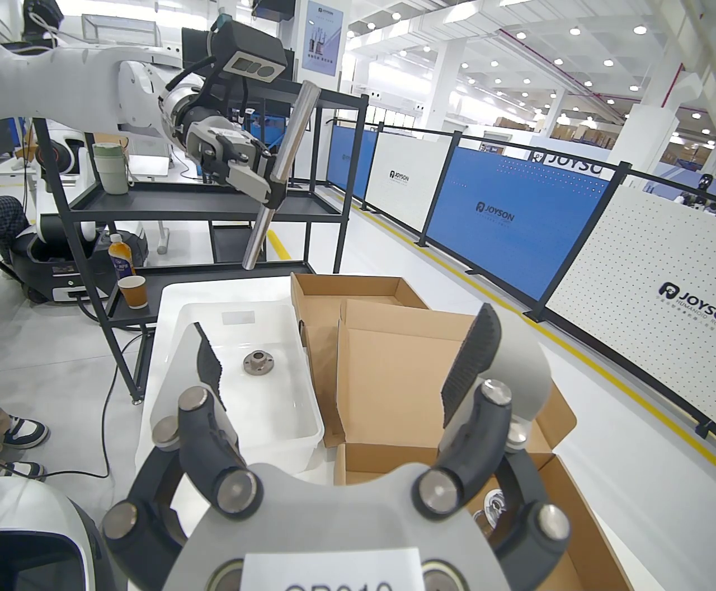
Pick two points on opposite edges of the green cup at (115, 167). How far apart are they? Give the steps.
True size ≈ 8.5 cm
Edge pixels: (97, 170), (126, 166)
Size in the image = √((126 - 97)² + (170 - 166)²) = 29 px
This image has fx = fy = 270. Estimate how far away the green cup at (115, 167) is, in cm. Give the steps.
Depth = focal length · true size / size in the image = 270 · 8.5 / 29 = 79.1 cm
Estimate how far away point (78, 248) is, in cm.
68.9
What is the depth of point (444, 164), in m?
2.59
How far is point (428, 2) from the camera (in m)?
3.28
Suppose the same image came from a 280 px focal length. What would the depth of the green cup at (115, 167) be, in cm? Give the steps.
Depth = focal length · true size / size in the image = 280 · 8.5 / 29 = 82.1 cm
